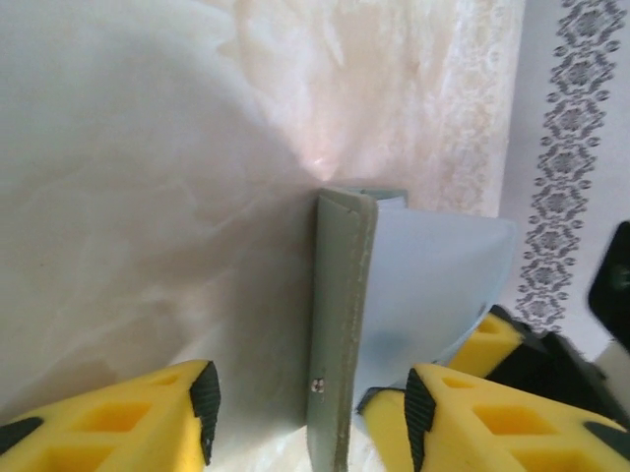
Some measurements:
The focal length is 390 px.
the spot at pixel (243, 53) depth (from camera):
10.4 centimetres.
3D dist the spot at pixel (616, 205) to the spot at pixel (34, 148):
66.0 centimetres.
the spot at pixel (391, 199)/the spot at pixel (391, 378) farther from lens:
The spot at pixel (391, 199).
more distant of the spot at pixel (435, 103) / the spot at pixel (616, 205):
The spot at pixel (616, 205).
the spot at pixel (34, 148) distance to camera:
6.7 centimetres.
